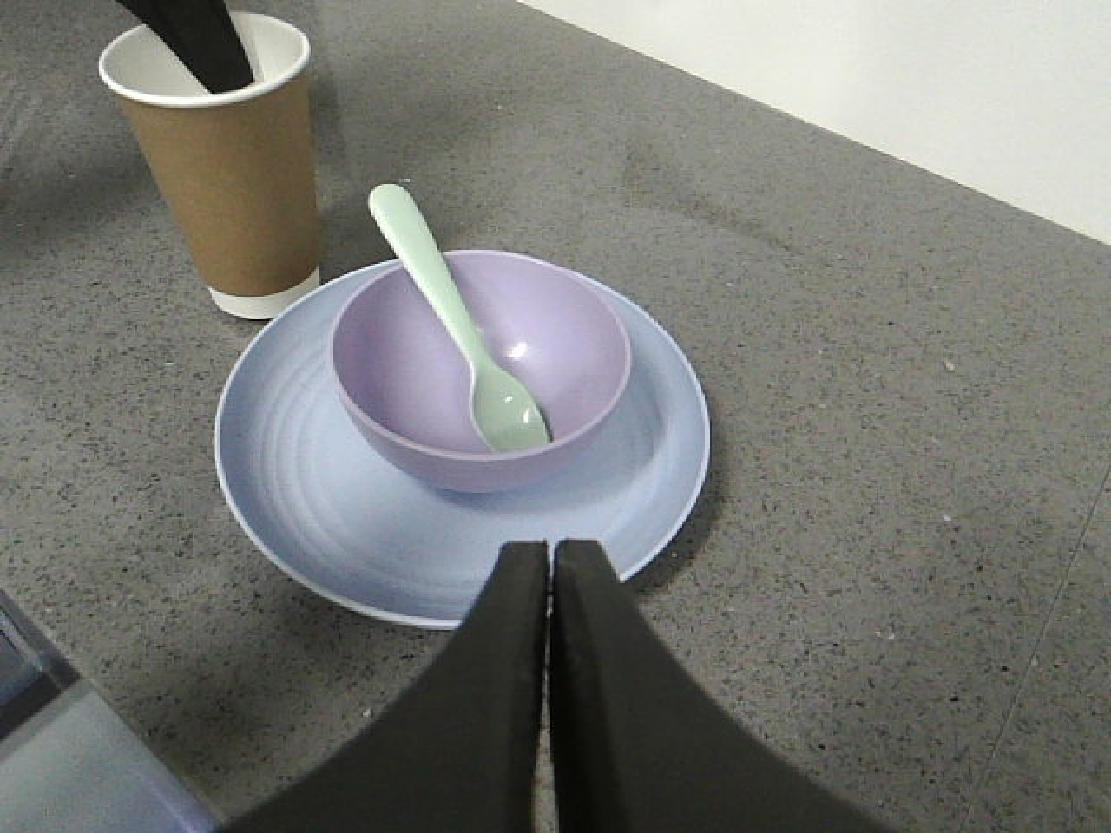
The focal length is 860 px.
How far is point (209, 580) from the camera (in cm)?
34.8
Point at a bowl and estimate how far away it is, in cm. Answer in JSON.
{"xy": [549, 328], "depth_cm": 43.2}
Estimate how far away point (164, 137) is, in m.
0.373
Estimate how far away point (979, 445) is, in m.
0.435
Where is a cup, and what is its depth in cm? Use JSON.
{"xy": [230, 155], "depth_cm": 37.9}
